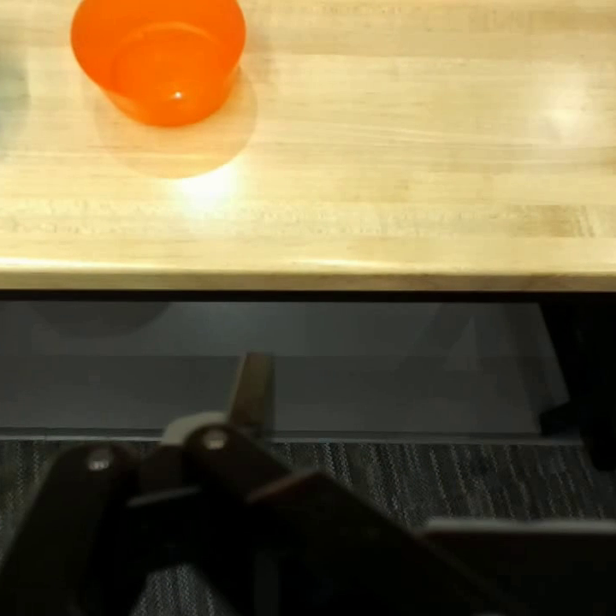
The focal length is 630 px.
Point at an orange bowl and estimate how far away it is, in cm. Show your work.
Location: (159, 48)
Edge pixels: (79, 62), (238, 62)
Size in pixels = 238 - 79 = 159 px
Real size ≈ 11.1 cm
Depth = focal length × real size / size in pixels = 630 × 11.1 / 159 = 44.0 cm
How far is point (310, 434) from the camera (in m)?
1.414
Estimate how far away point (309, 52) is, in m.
0.495
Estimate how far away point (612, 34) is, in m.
0.531
